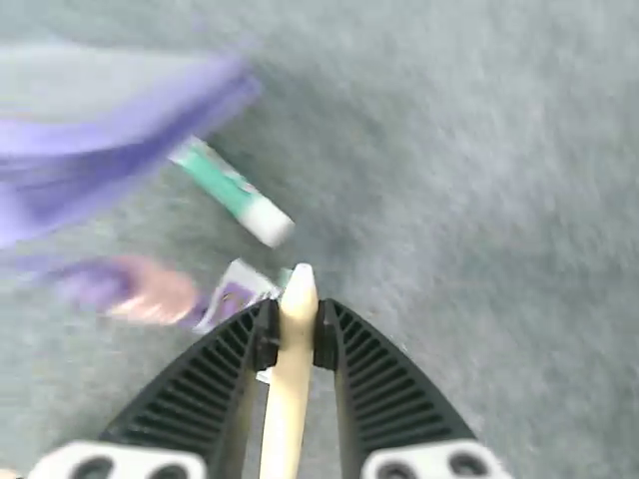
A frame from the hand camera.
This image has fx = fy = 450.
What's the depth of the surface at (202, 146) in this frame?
~26.6cm

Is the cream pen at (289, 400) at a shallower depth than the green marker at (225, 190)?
yep

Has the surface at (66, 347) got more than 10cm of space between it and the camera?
yep

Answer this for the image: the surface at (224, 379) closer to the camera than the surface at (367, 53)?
yep

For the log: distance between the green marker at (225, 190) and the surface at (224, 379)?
~16.3cm

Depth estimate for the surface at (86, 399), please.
~25.9cm

